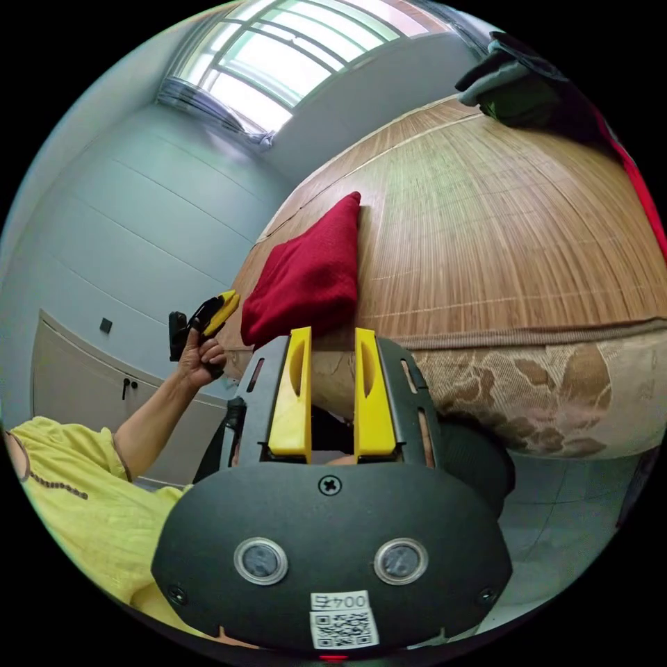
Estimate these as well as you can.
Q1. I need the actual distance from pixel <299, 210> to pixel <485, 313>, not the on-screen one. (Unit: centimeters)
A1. 115.9 cm

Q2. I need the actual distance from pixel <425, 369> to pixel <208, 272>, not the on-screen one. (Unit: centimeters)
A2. 216.1 cm

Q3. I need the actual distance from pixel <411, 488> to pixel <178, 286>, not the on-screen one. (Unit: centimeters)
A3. 216.8 cm

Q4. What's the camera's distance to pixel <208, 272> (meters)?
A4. 1.682 m

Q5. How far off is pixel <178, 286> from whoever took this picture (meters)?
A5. 1.477 m

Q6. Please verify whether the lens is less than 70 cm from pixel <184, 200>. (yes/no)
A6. no

